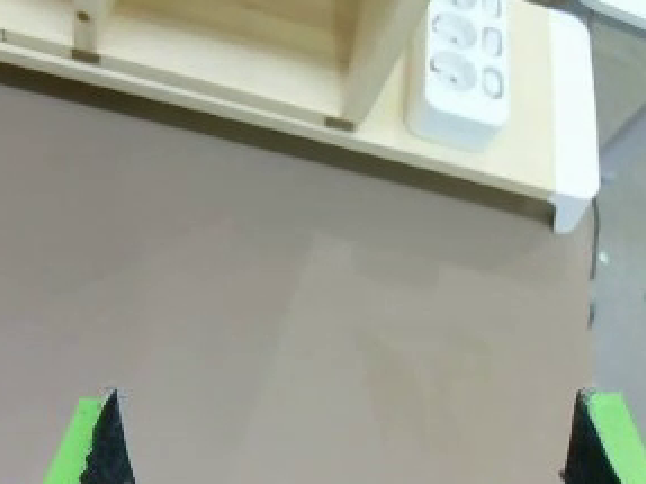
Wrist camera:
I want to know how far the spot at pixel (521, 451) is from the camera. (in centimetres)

58.1

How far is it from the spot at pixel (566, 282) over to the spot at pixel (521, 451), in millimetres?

151

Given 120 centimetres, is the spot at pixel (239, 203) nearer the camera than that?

yes

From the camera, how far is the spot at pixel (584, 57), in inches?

27.5

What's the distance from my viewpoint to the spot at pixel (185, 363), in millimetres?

547

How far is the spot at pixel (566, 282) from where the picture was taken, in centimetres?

65.2

